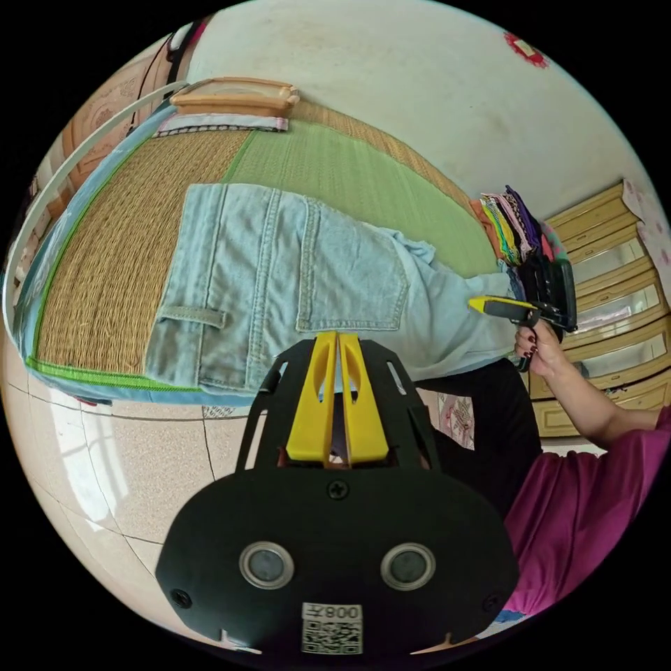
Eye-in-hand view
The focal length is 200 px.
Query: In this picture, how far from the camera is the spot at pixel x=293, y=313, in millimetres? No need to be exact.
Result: 287mm
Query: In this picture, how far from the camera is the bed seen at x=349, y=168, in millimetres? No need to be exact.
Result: 507mm
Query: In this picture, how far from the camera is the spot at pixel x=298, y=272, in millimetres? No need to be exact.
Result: 294mm
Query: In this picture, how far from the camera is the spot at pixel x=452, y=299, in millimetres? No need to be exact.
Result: 530mm
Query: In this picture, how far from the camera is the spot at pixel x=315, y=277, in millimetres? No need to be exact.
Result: 310mm
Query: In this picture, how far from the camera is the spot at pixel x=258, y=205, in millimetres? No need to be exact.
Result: 263mm
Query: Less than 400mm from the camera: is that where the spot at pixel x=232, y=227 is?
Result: yes
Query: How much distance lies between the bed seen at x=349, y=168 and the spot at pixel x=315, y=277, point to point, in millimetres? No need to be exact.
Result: 521mm
